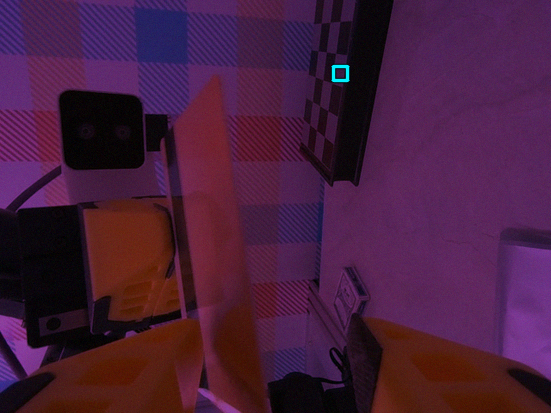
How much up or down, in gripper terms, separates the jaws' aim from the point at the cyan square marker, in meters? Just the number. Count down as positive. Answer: -0.034
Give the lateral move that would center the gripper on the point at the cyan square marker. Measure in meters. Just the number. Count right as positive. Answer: 0.090
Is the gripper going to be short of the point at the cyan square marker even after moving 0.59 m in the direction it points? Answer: no
